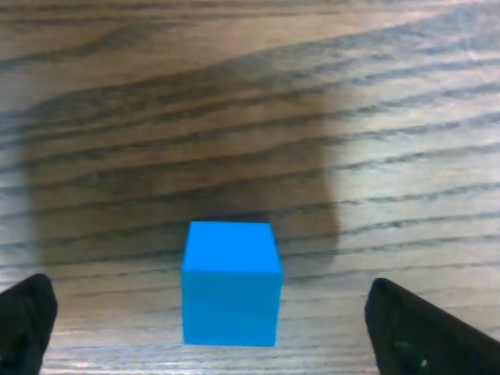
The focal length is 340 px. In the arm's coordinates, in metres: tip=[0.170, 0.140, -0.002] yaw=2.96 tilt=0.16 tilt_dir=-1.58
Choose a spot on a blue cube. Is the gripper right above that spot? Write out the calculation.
Blue cube: pixel (231, 281)
Spot straight below the gripper: (209, 295)
Offset right in the image ≈ 0.006 m
Offset up in the image ≈ 0.014 m
Image right, in the arm's axes = (cos(yaw), sin(yaw)) = (cos(2.96), sin(2.96)) = (-0.984, 0.181)
Image up, in the arm's axes = (-sin(yaw), cos(yaw)) = (-0.181, -0.984)
Move = offset right × image right + offset up × image up = 0.006 × (-0.984, 0.181) + 0.014 × (-0.181, -0.984) = (-0.008, -0.013) m
New position = tip + move = (0.170, 0.140) + (-0.008, -0.013) = (0.162, 0.127) m
Distance to move = √((-0.008)² + (-0.013)²) = 0.015 m
Lined up (within 0.02 m)? 0.015 < 0.02, so yes
